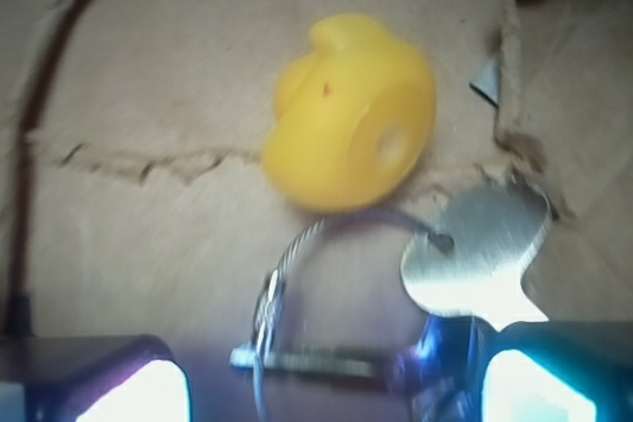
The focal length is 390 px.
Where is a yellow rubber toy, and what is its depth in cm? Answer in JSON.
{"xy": [355, 102], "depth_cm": 5.8}
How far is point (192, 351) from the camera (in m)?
0.078
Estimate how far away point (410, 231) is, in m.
0.083
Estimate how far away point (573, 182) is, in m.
0.082
